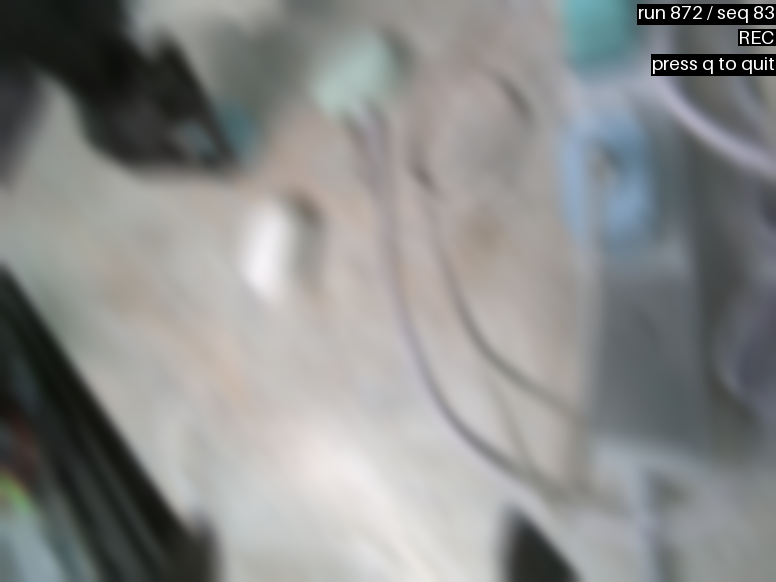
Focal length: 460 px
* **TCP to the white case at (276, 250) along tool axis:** 210mm
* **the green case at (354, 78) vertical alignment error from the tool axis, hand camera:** 62mm up
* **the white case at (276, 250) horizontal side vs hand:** left
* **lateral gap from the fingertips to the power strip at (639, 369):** 114mm to the right
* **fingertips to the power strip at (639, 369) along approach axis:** 88mm
